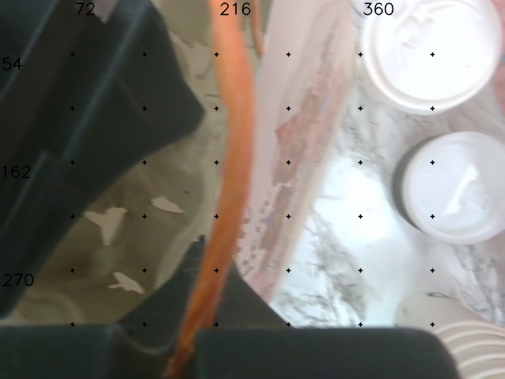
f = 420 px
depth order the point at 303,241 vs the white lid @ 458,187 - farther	the point at 303,241
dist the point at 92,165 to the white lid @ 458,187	12.6 inches
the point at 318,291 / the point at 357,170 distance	4.9 inches
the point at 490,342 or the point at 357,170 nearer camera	the point at 490,342
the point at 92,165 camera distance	5.5 inches
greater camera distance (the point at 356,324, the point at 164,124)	the point at 356,324
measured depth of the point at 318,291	16.7 inches
